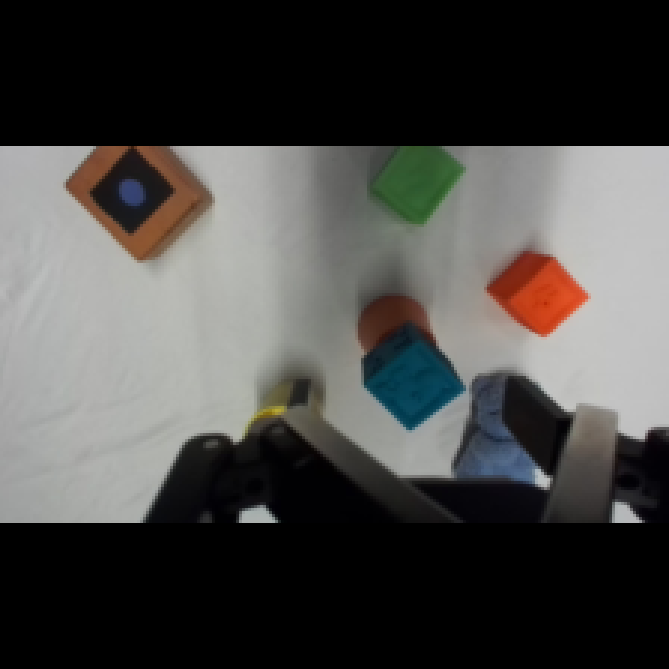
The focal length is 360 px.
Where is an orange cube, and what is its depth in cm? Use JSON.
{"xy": [536, 294], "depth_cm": 31.9}
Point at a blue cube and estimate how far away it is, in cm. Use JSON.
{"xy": [413, 377], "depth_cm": 26.3}
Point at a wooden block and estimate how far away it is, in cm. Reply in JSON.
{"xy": [138, 198], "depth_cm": 31.8}
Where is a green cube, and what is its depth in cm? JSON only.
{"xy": [416, 183], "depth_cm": 29.8}
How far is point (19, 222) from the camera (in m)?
0.360
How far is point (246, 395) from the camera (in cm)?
41.5
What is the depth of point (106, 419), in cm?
42.3
